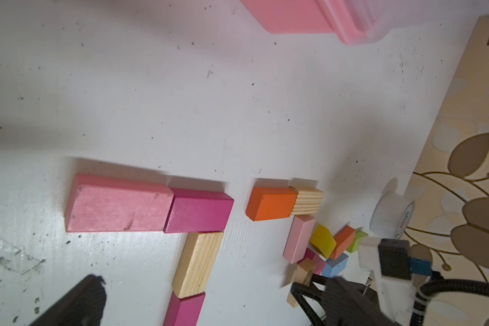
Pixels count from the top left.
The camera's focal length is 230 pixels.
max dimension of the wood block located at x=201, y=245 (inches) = 2.3
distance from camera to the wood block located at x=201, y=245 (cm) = 19.7
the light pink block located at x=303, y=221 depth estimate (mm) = 294
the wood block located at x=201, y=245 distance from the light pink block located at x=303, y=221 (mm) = 156
